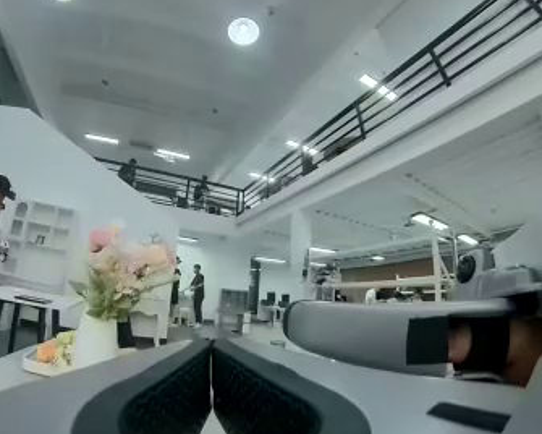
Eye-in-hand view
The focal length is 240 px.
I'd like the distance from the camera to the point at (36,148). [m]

About 2.43 metres

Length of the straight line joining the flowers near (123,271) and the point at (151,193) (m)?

About 5.16 metres

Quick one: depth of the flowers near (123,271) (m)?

About 0.29 metres

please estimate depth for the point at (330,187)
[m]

About 3.37 metres

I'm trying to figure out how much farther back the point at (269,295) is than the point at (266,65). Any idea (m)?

About 1.36 metres

